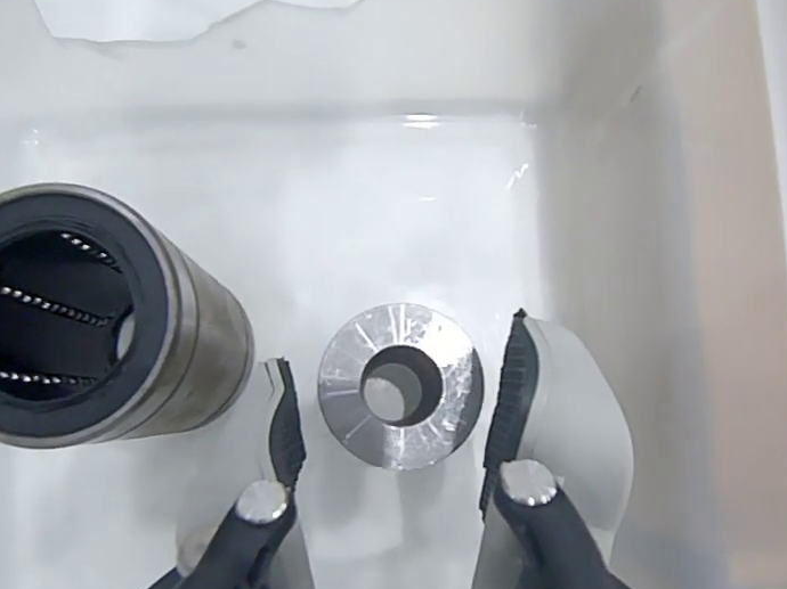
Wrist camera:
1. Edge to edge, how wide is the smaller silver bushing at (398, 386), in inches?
1.4 inches
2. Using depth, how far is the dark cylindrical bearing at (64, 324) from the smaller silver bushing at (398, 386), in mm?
88 millimeters
